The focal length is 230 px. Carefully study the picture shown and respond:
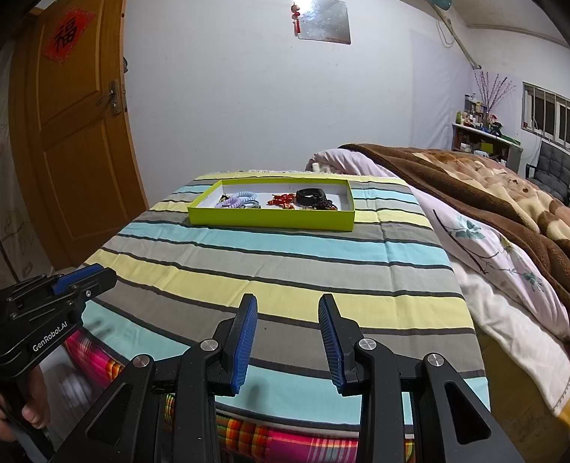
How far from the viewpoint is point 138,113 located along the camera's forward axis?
42.50 inches

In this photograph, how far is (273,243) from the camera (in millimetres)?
328

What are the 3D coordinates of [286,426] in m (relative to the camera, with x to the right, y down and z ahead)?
(0.001, 0.138, 0.120)

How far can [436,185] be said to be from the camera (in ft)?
2.024

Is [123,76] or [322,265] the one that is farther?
[123,76]

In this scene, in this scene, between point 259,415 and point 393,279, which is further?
point 393,279

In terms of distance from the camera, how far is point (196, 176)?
139.6 centimetres

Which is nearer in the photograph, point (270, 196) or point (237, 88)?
point (270, 196)

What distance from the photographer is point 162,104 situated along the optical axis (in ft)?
3.614

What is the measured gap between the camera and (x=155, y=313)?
0.217m

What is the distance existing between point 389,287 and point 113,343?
0.317m

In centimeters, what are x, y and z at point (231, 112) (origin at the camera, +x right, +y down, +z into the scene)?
(-32.6, -74.0, 126.4)

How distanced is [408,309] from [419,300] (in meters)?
0.022

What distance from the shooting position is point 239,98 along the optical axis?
4.033ft

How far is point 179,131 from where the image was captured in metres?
1.223

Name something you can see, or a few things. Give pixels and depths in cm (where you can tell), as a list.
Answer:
- red knotted ornament [282, 200]: 43.4 cm
- brown fleece blanket [494, 179]
- black band [309, 195]
- orange wooden door [74, 134]

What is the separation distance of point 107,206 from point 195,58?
0.999 metres

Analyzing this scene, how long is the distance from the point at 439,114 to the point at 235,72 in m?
1.860
